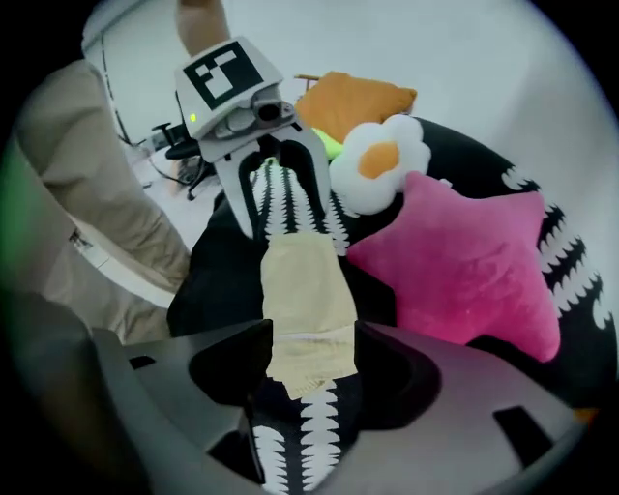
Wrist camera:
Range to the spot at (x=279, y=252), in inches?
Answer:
10.6 inches.
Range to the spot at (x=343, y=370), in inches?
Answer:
6.5 inches.
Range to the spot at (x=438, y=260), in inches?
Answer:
5.7 inches.
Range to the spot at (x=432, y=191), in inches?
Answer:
6.6 inches.
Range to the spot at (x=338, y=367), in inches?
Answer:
6.6 inches.
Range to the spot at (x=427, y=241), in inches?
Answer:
6.2 inches.
